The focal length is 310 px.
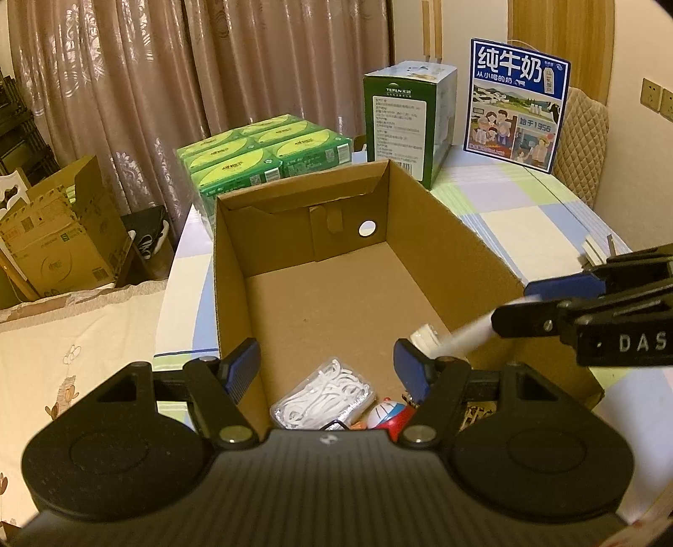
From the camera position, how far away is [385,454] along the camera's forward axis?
0.05 meters

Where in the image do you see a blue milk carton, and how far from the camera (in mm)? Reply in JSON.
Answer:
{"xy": [517, 100], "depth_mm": 522}

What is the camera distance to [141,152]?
130.5 centimetres

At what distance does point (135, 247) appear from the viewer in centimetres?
114.7

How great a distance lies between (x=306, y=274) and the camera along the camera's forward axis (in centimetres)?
40.8

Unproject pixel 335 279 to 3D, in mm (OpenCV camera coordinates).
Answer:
(8, 16, 399)

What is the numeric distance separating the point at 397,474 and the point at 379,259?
379 millimetres

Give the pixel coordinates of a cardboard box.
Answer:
(227, 269)

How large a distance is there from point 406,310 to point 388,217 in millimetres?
130

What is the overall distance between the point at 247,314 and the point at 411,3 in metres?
1.23

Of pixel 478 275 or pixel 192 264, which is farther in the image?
pixel 192 264

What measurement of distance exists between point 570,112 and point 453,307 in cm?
77.4

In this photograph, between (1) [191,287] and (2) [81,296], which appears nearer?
(1) [191,287]

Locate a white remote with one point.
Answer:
(466, 336)

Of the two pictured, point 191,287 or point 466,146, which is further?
point 466,146

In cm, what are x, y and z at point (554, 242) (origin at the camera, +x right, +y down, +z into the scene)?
(37.3, -4.0, 42.1)

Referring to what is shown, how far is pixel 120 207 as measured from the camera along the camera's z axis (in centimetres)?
144.3

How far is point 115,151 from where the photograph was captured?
122.8 cm

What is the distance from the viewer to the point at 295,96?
1.28 m

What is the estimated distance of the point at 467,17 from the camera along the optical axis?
618mm
